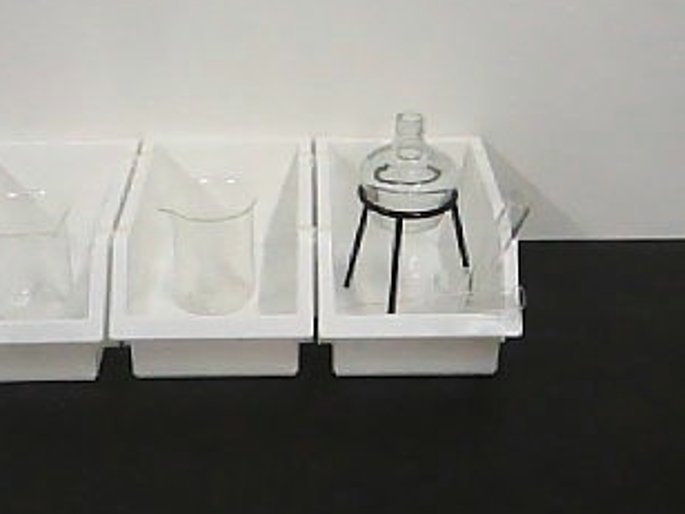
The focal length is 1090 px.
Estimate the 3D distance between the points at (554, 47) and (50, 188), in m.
0.476
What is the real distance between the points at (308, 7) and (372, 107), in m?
0.111
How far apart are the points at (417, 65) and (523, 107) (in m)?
0.106
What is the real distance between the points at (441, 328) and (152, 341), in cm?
22.1
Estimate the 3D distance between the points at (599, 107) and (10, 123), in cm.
53.9
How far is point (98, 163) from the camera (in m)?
1.002
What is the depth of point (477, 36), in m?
0.977
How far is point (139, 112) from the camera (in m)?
0.997
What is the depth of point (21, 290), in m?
0.970
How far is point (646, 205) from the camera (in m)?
1.048
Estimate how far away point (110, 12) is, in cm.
96.0
